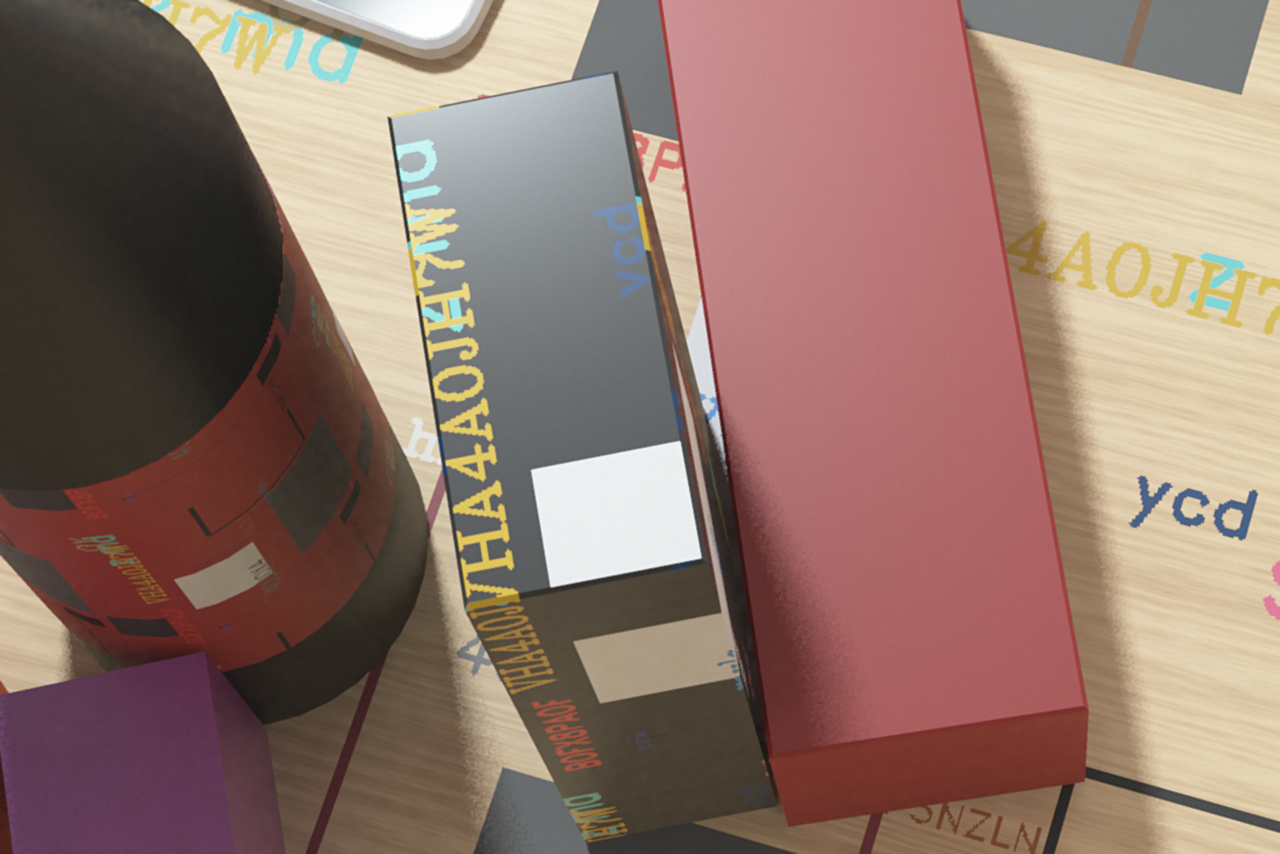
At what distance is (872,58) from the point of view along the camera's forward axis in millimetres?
693

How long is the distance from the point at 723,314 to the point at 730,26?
0.200 feet

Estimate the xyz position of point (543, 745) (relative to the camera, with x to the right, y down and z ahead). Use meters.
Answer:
(-0.017, 0.057, 0.632)

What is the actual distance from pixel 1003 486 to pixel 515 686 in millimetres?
115

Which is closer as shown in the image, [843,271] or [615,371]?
[615,371]

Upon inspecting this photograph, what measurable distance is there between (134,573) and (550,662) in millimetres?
83

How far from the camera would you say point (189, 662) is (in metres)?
0.664

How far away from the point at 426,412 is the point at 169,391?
0.180 meters

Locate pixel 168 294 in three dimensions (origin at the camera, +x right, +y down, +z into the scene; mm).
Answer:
(-72, -20, 543)

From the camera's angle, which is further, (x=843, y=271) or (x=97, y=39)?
(x=843, y=271)

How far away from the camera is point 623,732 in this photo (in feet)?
2.075

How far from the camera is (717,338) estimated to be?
2.221 feet

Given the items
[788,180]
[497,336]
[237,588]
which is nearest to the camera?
[497,336]

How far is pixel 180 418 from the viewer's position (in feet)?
1.871

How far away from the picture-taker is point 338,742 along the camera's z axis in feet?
2.347

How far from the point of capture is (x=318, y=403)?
0.621 meters

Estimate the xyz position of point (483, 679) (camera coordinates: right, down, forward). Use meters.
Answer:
(-0.032, 0.051, 0.717)

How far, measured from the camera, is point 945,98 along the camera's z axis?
0.689 m

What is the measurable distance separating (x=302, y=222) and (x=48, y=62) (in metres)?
0.241

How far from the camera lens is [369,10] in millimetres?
761

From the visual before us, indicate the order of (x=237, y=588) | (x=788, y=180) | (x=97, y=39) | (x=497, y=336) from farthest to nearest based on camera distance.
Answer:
(x=788, y=180) → (x=237, y=588) → (x=497, y=336) → (x=97, y=39)

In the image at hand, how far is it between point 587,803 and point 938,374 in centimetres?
10.5

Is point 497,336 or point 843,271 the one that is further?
point 843,271
